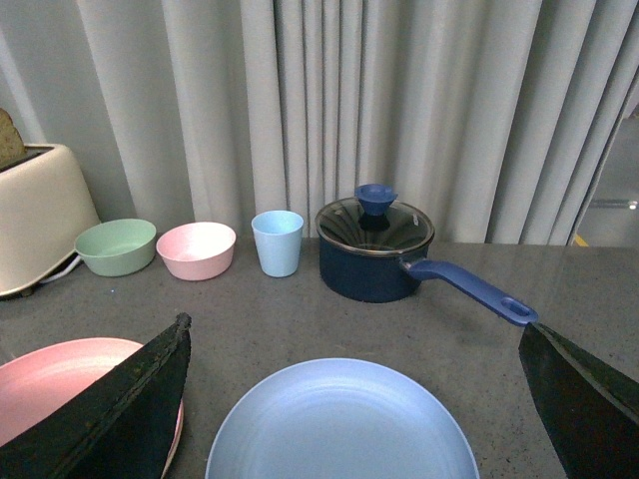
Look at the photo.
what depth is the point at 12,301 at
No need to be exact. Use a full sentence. Along the camera's viewing axis, the point at 12,301 is 55 centimetres out.
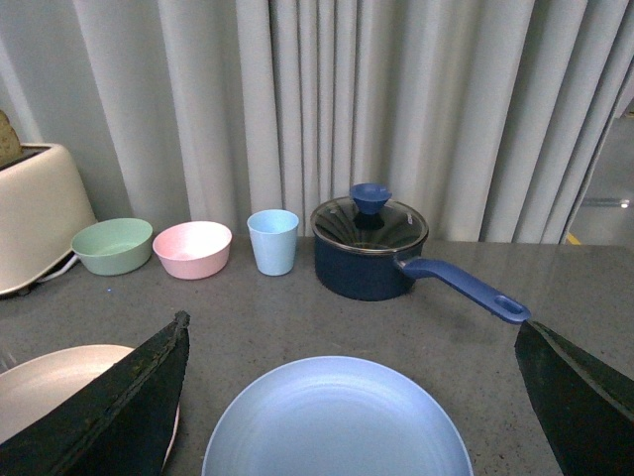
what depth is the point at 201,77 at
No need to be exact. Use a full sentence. Along the camera's viewing axis, the point at 201,77 is 57 centimetres out.
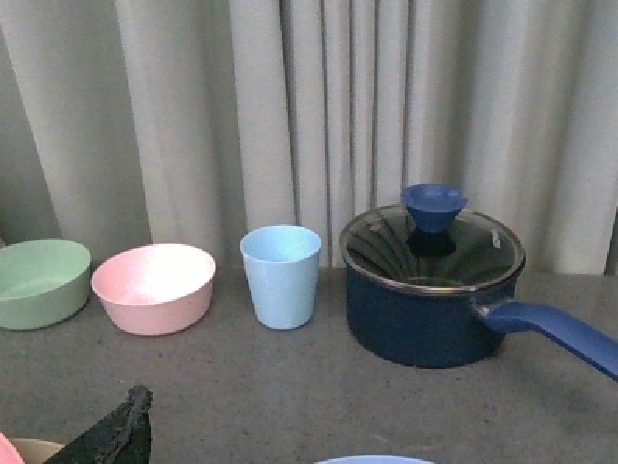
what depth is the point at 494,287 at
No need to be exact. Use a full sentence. Along the camera's viewing axis, the point at 494,287 is 50 centimetres out.
